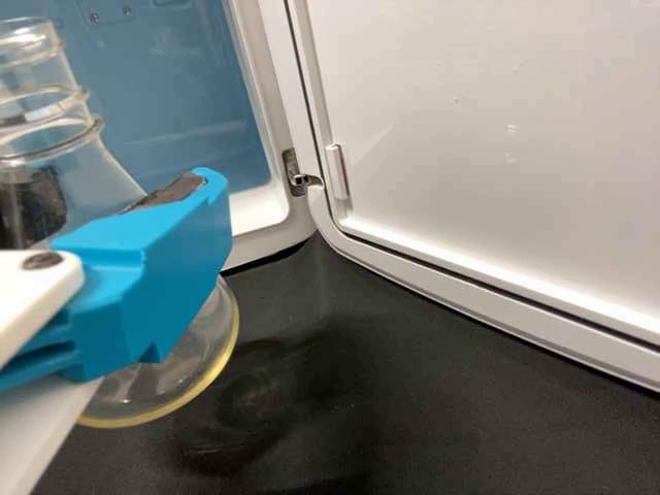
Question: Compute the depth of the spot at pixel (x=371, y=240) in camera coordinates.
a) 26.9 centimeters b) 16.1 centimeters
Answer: a)

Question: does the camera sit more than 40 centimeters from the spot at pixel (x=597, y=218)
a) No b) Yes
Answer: a)

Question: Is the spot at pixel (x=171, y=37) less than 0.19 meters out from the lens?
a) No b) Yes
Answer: a)

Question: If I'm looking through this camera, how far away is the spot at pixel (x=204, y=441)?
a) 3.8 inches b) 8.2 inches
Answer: b)

